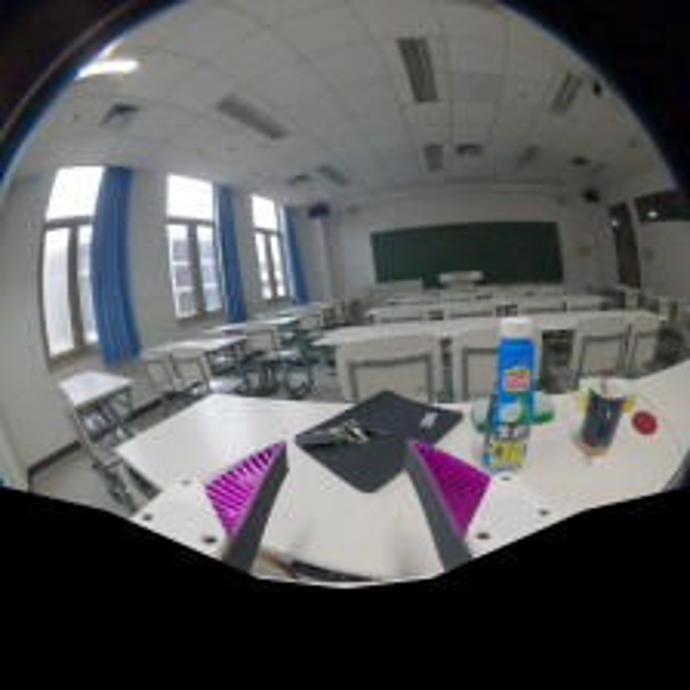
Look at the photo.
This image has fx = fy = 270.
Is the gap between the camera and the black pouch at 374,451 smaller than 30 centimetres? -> nope
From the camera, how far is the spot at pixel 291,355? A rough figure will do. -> roughly 259 centimetres
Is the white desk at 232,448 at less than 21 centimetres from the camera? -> nope
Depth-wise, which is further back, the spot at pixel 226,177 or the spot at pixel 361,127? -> the spot at pixel 226,177
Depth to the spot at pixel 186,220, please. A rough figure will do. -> roughly 302 centimetres
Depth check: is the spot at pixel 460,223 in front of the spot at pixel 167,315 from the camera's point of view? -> nope
